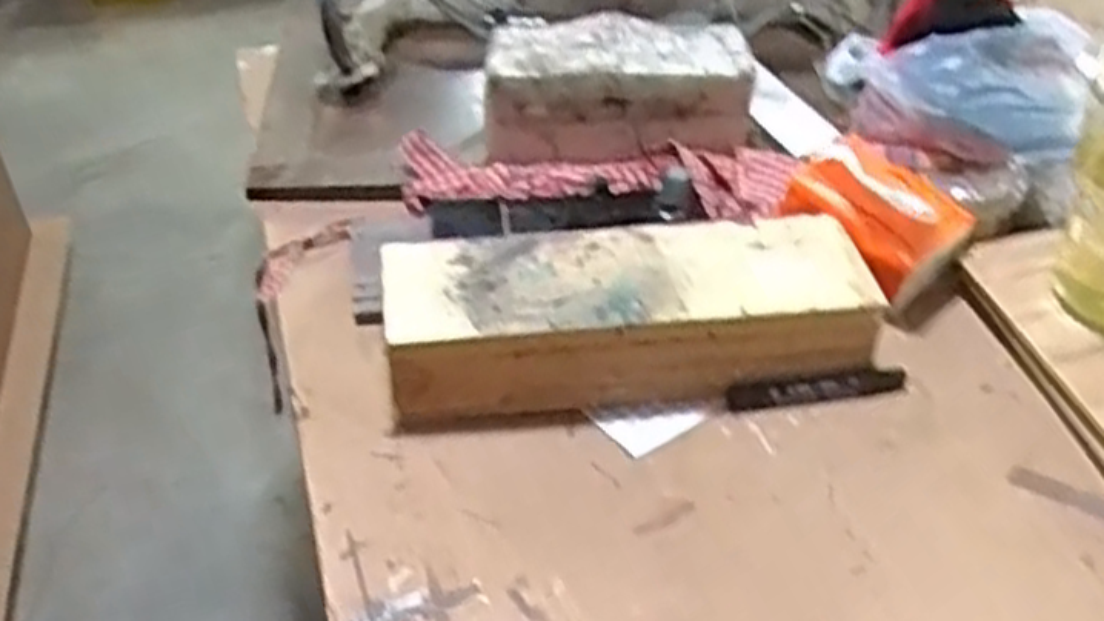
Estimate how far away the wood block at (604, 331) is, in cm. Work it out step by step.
Opposite edges: (385, 334), (885, 297)
True span ≈ 35.3 cm
Span in pixels = √((885 - 385)² + (334 - 297)²) = 501 px
Focal length ≈ 1120 px
Distance = focal length × true span / span in pixels = 1120 × 35.3 / 501 = 78.9 cm
